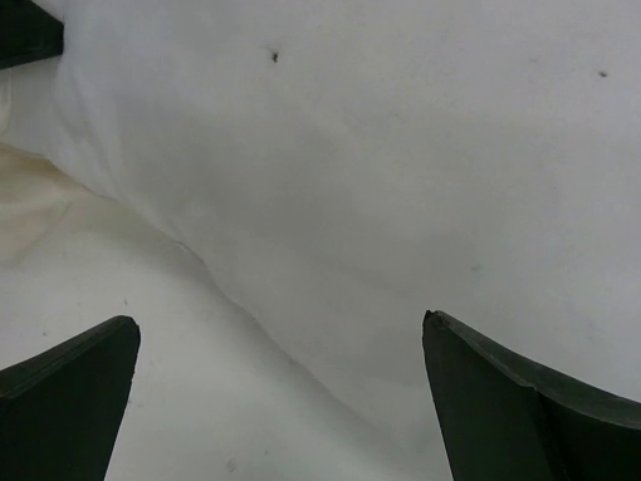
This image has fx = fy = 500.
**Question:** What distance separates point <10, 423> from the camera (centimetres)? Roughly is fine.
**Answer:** ~8 cm.

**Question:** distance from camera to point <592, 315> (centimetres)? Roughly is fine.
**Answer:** ~18 cm.

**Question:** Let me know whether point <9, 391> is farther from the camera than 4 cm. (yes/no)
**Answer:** Yes.

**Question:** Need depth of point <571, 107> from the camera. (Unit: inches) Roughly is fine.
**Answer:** ~7 in.

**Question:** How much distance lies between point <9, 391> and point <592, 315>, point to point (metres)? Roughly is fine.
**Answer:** ~0.18 m.

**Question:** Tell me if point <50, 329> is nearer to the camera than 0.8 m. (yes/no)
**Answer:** Yes.

